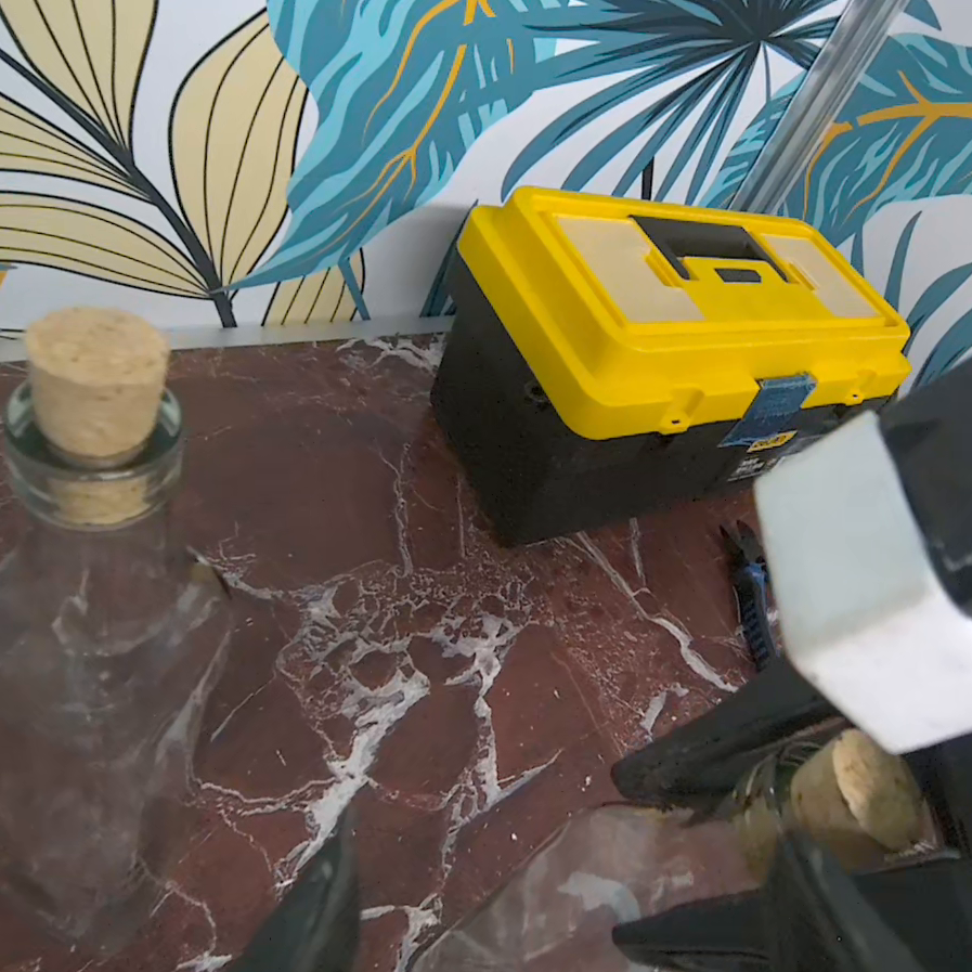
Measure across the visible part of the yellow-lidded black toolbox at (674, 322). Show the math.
Actual size ≈ 36.0 cm
Opposite edges: (433, 393), (854, 271)
Apparent size = √((854 − 433)² + (393 − 271)²) = 438 px
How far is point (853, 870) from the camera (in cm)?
14.4
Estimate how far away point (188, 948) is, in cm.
30.2
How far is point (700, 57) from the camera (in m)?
0.643
